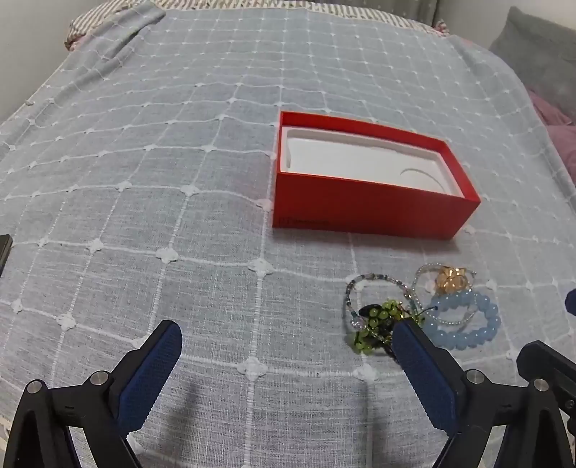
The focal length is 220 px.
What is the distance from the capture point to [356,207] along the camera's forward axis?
0.20m

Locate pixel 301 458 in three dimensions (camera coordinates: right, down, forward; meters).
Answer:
(0.007, 0.122, 0.111)

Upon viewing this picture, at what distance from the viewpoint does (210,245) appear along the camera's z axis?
19.6cm

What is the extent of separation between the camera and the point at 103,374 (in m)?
0.06

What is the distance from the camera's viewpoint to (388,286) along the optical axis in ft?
0.63

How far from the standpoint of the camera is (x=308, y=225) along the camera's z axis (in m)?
0.21

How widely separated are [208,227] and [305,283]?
0.09 metres

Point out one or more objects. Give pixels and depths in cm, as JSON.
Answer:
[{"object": "bed", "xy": [144, 179], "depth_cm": 23.3}]

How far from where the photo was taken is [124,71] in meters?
0.47

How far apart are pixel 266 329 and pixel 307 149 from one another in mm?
155

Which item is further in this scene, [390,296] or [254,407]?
[390,296]

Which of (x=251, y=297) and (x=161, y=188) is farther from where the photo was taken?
(x=161, y=188)

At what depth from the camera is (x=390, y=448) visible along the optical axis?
4.50 inches

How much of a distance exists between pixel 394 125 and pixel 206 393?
0.41m

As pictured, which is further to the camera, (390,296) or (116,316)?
(390,296)

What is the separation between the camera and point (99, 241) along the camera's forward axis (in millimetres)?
186

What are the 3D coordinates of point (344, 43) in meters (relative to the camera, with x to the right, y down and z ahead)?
(0.160, -0.567, 0.588)

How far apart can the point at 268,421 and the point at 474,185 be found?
14.49 inches
